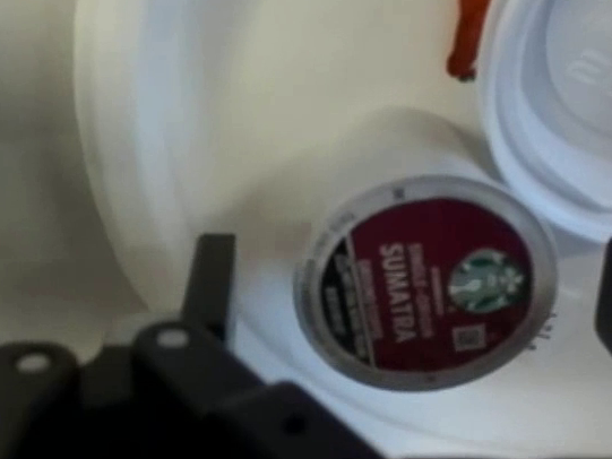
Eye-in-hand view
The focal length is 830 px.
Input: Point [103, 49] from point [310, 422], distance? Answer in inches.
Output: 3.7 in
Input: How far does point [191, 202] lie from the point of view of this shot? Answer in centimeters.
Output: 18.2 cm
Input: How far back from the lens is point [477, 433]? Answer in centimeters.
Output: 22.6 cm
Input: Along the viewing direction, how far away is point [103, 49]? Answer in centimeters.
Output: 16.0 cm
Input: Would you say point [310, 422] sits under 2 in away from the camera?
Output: no
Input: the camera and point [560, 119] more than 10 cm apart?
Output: yes
